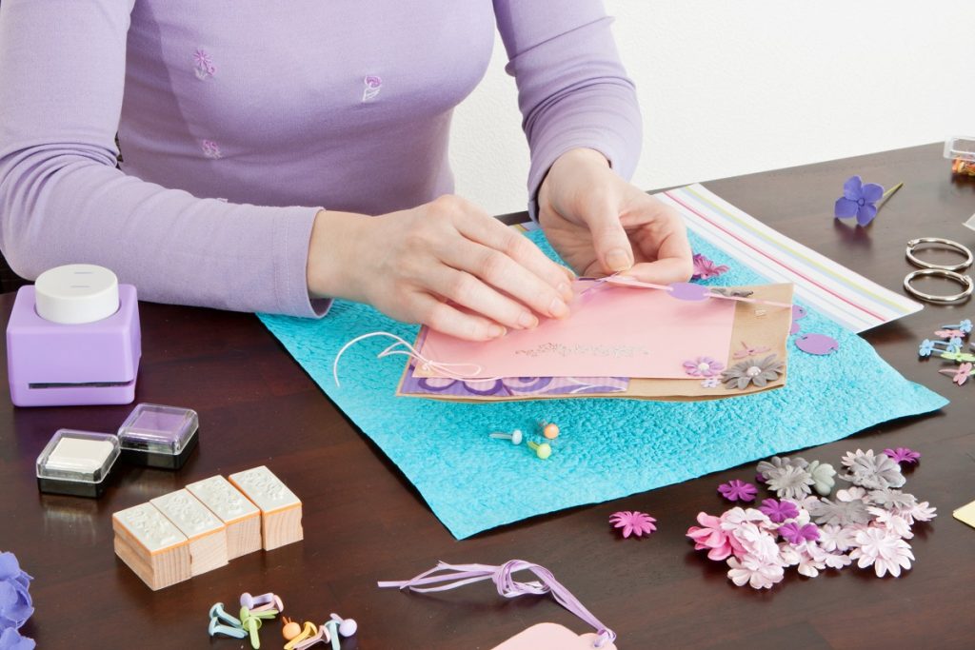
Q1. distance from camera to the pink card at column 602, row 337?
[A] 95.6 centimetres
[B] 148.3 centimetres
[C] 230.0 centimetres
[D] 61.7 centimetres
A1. [A]

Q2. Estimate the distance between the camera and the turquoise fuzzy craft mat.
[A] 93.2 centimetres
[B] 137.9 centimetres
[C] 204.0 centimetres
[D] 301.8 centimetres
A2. [A]

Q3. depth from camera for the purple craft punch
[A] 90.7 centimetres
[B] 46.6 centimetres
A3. [A]

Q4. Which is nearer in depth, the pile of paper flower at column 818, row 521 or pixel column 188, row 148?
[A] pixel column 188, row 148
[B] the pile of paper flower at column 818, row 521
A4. [B]

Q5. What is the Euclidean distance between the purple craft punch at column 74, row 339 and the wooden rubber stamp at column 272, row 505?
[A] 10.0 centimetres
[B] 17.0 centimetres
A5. [B]

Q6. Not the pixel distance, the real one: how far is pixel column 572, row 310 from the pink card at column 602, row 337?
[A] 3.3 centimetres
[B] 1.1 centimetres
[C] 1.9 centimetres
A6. [A]

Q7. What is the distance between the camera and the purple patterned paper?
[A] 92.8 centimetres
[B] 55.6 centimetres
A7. [A]

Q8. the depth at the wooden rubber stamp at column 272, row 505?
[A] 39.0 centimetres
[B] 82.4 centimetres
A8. [B]

